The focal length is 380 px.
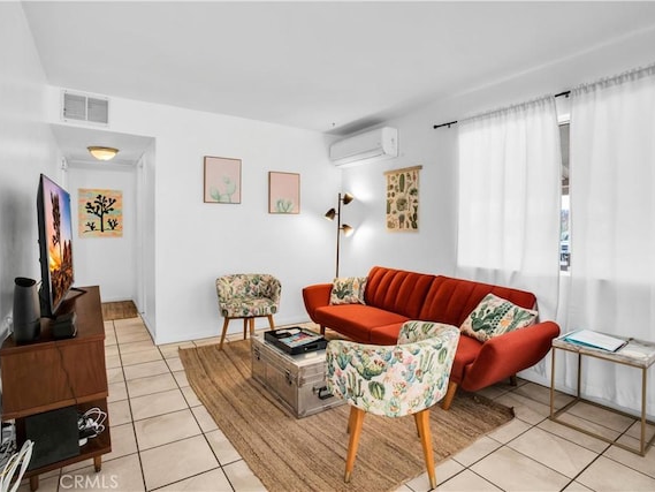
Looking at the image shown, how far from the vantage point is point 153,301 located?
4.30 metres

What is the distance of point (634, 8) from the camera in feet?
7.45

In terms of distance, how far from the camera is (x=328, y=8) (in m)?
2.26

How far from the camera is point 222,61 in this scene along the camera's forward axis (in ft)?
9.77

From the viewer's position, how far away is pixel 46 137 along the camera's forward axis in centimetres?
335

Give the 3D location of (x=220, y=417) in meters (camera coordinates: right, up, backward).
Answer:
(-0.72, -1.16, -2.57)

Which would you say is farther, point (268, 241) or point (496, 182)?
point (268, 241)

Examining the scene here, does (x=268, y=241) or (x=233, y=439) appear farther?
(x=268, y=241)

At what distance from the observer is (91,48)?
9.14 feet

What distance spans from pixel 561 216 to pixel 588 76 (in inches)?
40.4

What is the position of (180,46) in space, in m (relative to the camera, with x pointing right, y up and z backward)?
(-1.06, 1.43, -2.73)

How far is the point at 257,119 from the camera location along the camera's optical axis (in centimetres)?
457

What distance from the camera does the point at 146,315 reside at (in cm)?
496

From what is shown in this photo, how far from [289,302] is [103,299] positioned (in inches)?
133

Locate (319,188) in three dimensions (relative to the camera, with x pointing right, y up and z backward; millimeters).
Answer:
(-110, 782, -5175)

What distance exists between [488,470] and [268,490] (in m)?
1.17

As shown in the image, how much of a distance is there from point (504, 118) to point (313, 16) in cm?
190

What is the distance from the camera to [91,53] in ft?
9.37

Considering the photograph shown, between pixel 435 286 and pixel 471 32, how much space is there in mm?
2082

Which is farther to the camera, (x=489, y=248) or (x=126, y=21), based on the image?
(x=489, y=248)

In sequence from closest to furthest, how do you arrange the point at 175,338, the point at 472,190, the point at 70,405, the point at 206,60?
the point at 70,405 < the point at 206,60 < the point at 472,190 < the point at 175,338

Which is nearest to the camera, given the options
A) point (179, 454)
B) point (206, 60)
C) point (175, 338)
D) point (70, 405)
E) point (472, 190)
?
point (70, 405)

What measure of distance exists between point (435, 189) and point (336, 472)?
2868 mm
